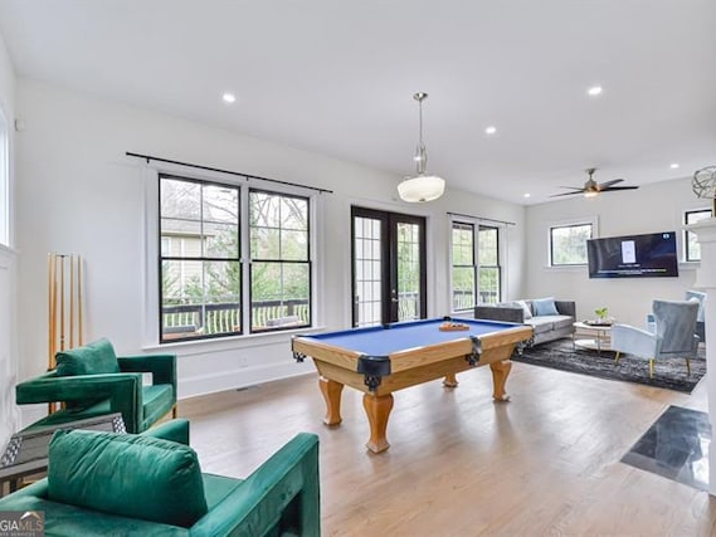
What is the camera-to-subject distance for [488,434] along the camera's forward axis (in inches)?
110

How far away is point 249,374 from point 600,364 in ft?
14.9

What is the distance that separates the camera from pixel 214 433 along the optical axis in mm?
2909

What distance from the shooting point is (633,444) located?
258 centimetres

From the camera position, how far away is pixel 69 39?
258cm

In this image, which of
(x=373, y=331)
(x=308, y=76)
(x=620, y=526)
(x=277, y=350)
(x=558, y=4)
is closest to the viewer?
(x=620, y=526)

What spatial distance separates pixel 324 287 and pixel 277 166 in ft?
5.40

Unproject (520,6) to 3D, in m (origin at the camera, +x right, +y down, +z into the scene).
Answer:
(0.98, -1.58, 2.17)

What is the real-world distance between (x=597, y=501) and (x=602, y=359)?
3.79 meters

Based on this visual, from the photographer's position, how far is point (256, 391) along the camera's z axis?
3.96 metres

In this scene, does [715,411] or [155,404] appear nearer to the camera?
[715,411]

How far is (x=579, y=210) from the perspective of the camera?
7.43 meters

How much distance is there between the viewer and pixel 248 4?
221cm

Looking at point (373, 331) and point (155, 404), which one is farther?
point (373, 331)

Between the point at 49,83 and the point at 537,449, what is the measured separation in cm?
484

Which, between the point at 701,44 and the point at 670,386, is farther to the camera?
the point at 670,386

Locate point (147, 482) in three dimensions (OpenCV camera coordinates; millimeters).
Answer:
(-511, 522, 903)

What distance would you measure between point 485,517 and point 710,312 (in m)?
1.75

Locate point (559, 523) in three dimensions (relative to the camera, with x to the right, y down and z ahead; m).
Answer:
(1.01, 1.28, 1.79)

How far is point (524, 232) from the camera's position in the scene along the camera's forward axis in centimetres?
831

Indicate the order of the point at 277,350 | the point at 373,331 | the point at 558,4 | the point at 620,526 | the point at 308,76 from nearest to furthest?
the point at 620,526
the point at 558,4
the point at 308,76
the point at 373,331
the point at 277,350

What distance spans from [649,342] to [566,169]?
2.75 metres

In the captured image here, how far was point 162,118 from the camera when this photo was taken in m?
3.71
